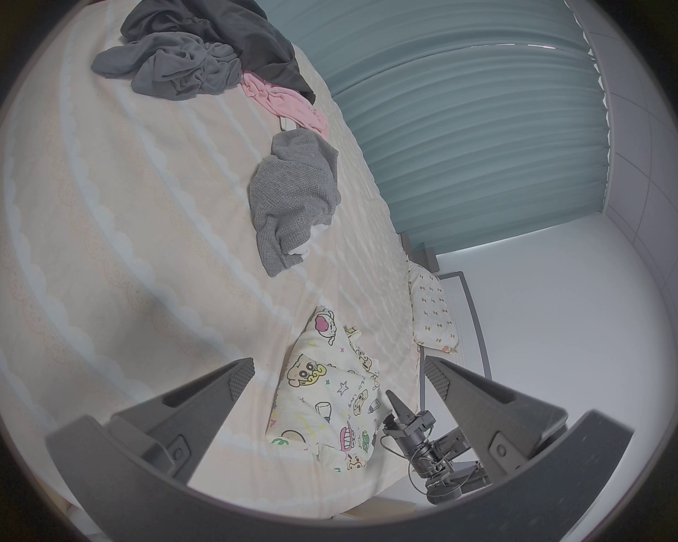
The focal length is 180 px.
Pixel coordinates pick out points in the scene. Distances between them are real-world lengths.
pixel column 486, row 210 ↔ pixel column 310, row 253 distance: 177 cm
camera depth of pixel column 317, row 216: 25 cm
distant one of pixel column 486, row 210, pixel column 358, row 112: pixel column 486, row 210
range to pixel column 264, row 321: 21 cm
